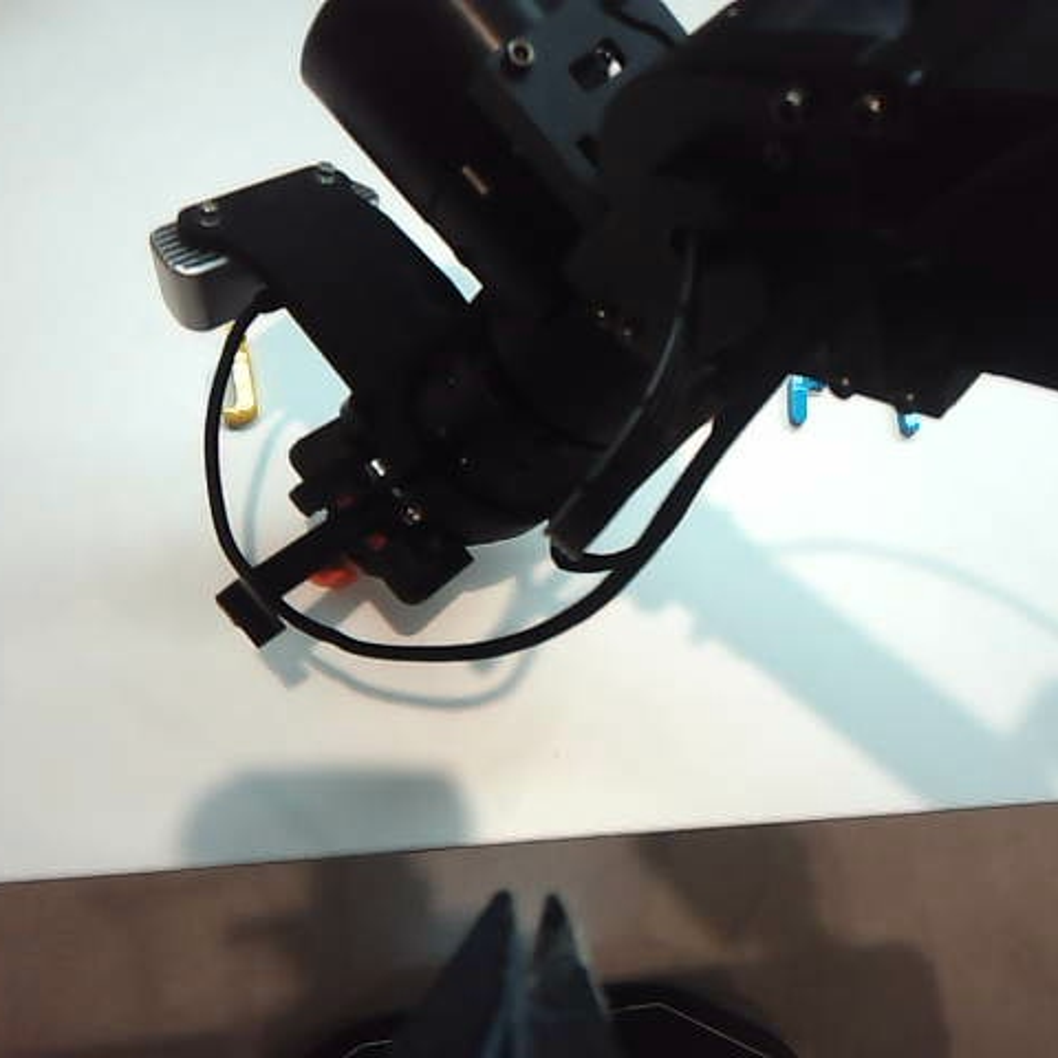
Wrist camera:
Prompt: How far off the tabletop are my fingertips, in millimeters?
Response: 276mm

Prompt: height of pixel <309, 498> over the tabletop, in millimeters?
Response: 95mm

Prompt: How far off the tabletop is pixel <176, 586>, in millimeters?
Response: 0mm

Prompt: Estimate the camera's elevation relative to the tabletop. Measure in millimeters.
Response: 379mm

